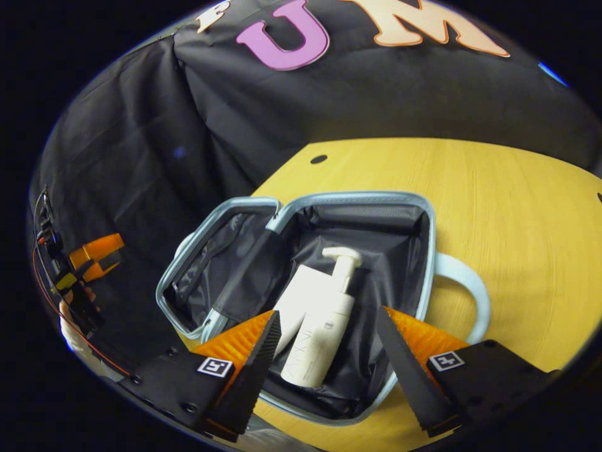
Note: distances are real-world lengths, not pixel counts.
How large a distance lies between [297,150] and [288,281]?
61.9cm

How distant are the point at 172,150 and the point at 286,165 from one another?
55.2cm

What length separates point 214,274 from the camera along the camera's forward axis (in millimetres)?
352

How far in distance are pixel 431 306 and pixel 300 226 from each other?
265mm

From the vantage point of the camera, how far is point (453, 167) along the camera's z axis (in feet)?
1.120

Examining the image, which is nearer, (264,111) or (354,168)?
(354,168)

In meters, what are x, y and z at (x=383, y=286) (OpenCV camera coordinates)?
(0.104, 0.088, 0.230)

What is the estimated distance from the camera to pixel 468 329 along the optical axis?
5.81 inches

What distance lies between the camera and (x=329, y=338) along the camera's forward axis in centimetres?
18.6

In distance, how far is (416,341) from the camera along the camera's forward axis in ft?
0.255

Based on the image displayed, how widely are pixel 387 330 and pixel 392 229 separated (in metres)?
0.197

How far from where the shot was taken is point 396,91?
37.6cm

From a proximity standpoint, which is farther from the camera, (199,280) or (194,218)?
(194,218)

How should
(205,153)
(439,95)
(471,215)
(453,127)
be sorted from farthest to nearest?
(205,153)
(453,127)
(439,95)
(471,215)

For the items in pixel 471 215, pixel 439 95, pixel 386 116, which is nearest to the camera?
pixel 471 215

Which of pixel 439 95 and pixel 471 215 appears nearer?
pixel 471 215

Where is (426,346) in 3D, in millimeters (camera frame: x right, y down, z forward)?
(62, 71, 71)

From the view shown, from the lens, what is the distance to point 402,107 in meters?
0.406

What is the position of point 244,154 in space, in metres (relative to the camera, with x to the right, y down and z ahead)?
(-0.288, -0.396, 0.912)

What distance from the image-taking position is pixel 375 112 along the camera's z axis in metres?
0.464

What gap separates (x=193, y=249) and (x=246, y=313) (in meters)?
0.257

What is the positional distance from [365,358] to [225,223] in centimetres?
43.2

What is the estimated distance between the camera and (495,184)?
10.00 inches
